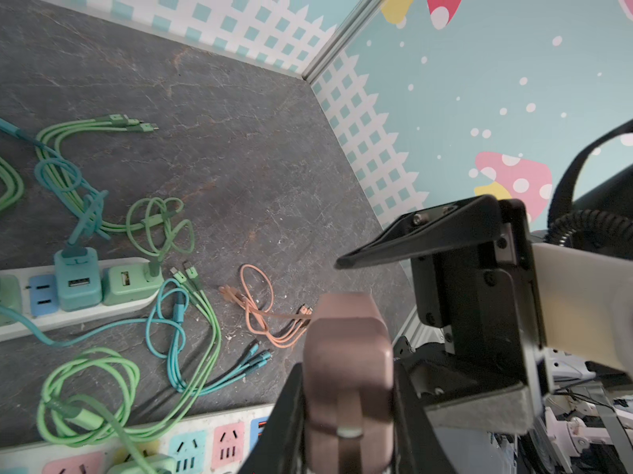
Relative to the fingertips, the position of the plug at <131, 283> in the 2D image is higher.
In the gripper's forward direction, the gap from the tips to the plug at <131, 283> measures 14.0 cm.
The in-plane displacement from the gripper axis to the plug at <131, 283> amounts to 20.0 cm to the left and 6.6 cm down.
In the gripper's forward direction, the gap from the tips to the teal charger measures 12.5 cm.
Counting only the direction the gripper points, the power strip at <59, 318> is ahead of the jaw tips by 12.1 cm.
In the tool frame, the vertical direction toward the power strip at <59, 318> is down.
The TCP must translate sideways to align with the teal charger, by 22.4 cm to the left.
